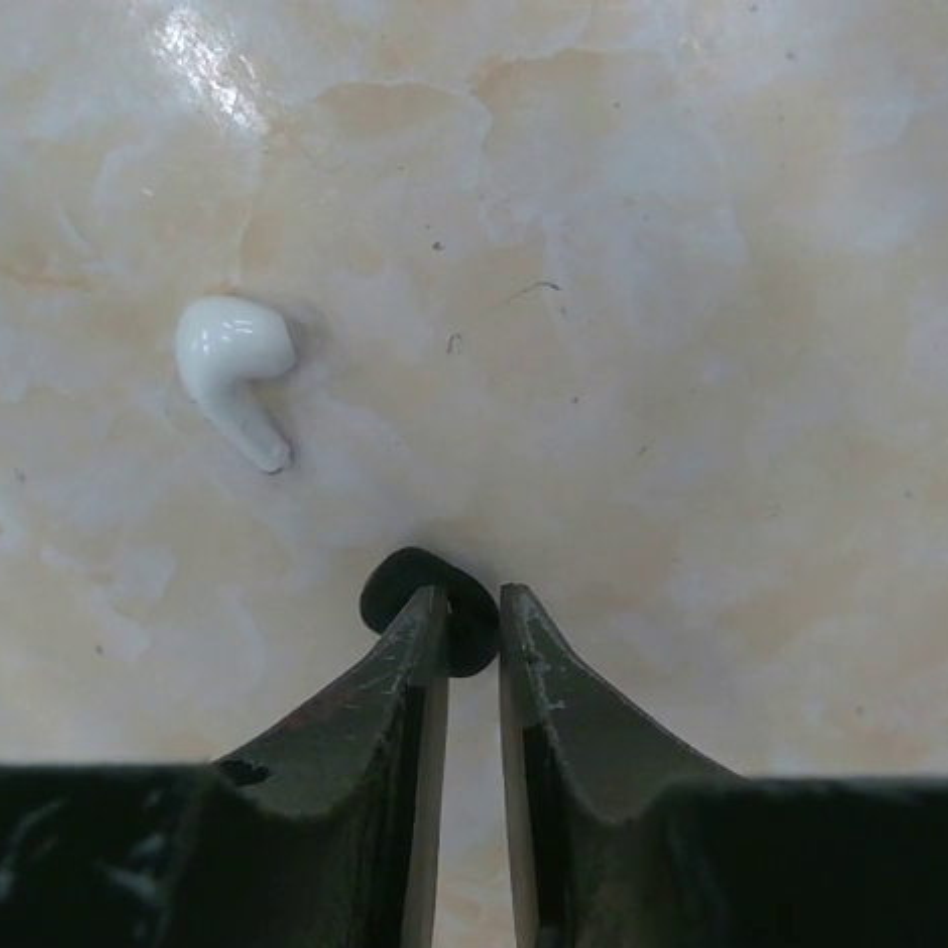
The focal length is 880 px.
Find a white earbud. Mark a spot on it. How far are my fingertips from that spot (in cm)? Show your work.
Where the fingertips would meet: pixel (471, 611), depth ≈ 14.9 cm
White earbud: pixel (228, 337), depth ≈ 13.4 cm
Forward = object depth - fingertip depth = 13.4 - 14.9 = -1.5 cm
Right of the fingertips ≈ -3.7 cm
Down from the fingertips ≈ -4.4 cm
Distance = sqrt(forward^2 + right^2 + down^2) = sqrt((-1.5)^2 + (-3.7)^2 + (-4.4)^2) = 5.9 cm
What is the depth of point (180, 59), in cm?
12.9
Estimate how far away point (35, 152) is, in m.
0.136
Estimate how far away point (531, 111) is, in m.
0.128
